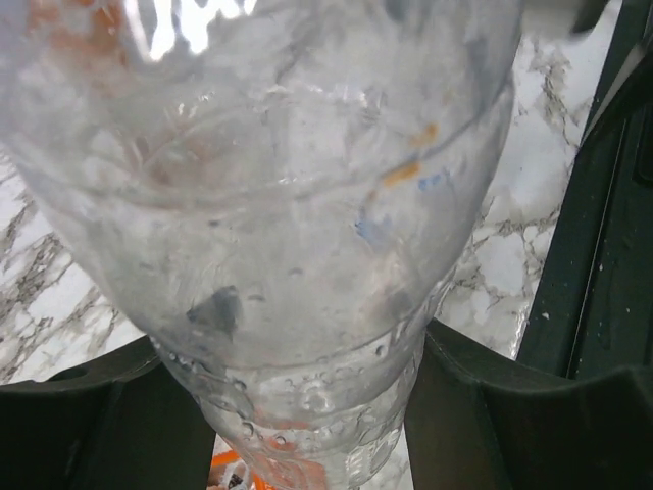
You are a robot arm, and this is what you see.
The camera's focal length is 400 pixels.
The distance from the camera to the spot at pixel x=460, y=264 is 0.326 m.
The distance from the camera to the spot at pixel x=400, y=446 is 0.265 m.
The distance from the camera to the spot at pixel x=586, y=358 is 0.283 m.
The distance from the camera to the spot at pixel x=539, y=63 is 0.436 m.
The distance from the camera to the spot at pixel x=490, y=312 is 0.304 m.
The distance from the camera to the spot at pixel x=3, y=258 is 0.375 m.
